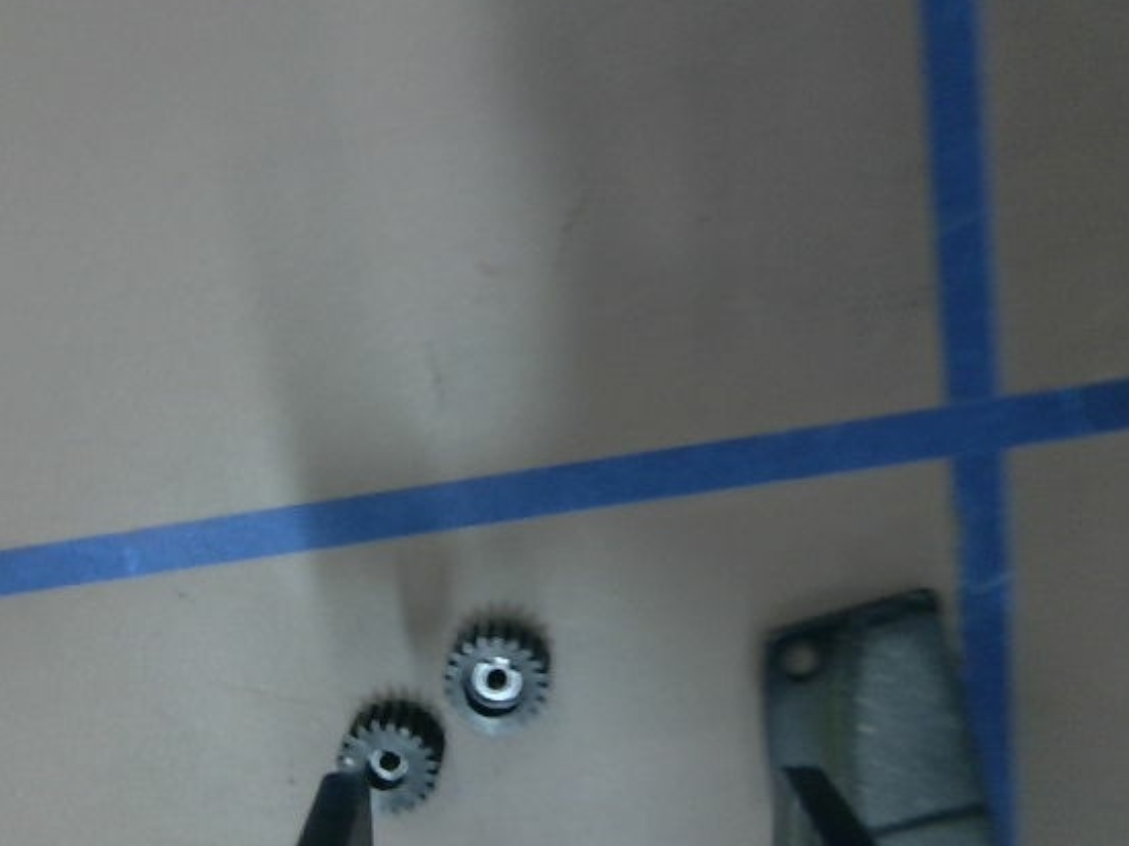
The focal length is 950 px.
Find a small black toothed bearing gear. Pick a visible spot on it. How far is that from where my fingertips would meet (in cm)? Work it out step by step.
Where the fingertips would meet: at (569, 813), depth ≈ 16.0 cm
Small black toothed bearing gear: at (497, 668), depth ≈ 19.6 cm
Forward = object depth - fingertip depth = 19.6 - 16.0 = 3.6 cm
Right of the fingertips ≈ -1.2 cm
Down from the fingertips ≈ -1.7 cm
Distance = √(forward² + right² + down²) = √(3.6² + (-1.2)² + (-1.7)²) = 4.2 cm
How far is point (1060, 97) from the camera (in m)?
0.169
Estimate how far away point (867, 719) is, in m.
0.188
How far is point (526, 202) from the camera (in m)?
0.179
